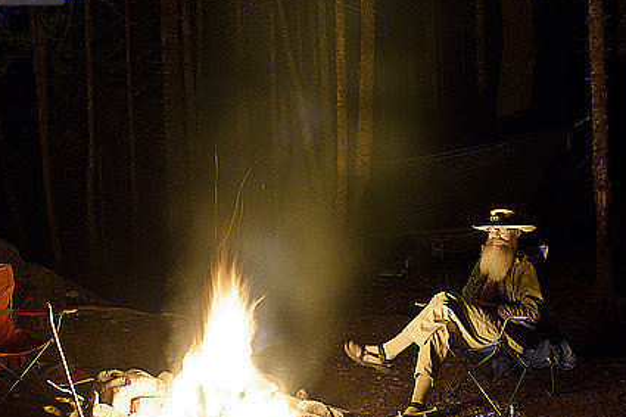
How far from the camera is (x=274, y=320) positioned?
21.5 feet

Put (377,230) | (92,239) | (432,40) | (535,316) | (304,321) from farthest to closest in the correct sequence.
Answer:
(432,40) > (92,239) > (377,230) > (304,321) > (535,316)

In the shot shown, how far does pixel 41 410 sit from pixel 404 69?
1440 centimetres

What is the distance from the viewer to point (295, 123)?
12.3 metres

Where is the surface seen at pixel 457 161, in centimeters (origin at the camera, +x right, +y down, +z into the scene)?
(165, -54, 816)

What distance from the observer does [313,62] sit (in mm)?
13456

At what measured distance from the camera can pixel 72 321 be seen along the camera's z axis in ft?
19.0

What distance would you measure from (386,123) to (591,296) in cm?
661

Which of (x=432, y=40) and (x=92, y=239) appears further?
(x=432, y=40)

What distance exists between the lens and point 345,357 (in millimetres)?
5107

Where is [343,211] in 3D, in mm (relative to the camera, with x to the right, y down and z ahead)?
(358, 33, 8251)

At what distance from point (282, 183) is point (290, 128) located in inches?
39.3

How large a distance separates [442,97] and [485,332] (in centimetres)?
1343

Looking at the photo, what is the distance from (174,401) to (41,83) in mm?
9900

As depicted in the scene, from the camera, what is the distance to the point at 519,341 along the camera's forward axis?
3768 mm

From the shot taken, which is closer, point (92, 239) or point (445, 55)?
point (92, 239)

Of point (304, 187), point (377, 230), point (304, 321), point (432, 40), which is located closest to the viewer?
point (304, 321)

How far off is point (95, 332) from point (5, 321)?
4.08 feet

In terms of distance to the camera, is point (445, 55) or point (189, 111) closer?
point (189, 111)

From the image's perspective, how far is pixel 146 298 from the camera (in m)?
9.32

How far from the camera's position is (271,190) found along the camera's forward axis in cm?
1270

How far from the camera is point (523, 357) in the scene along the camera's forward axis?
3793mm

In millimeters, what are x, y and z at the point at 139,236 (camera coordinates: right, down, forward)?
(-3698, 595, 14935)
